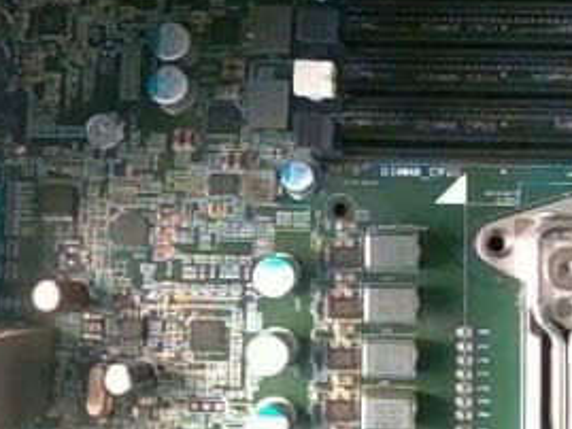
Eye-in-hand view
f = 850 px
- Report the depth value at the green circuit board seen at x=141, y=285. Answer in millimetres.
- About 178 mm from the camera.
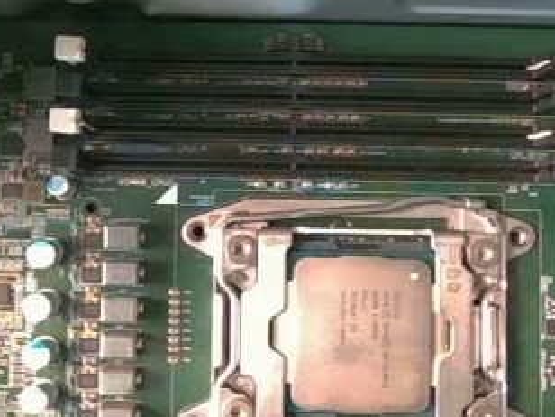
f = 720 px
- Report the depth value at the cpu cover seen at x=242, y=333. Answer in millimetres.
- About 205 mm from the camera.
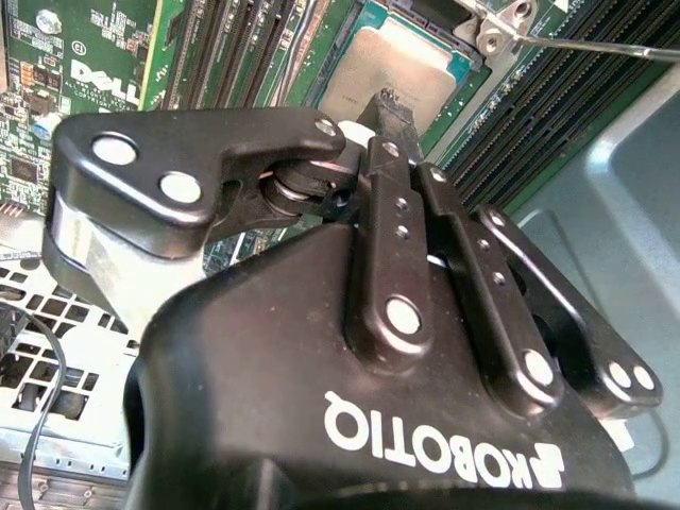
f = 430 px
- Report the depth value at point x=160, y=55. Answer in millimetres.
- About 136 mm from the camera.
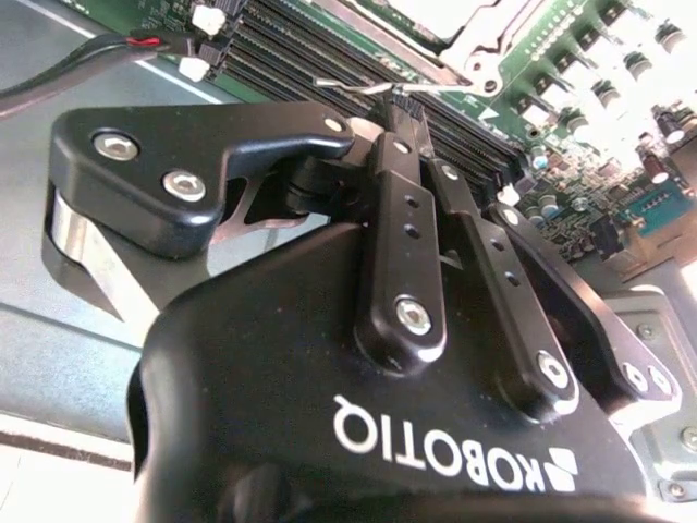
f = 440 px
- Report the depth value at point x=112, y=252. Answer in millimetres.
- About 68 mm from the camera.
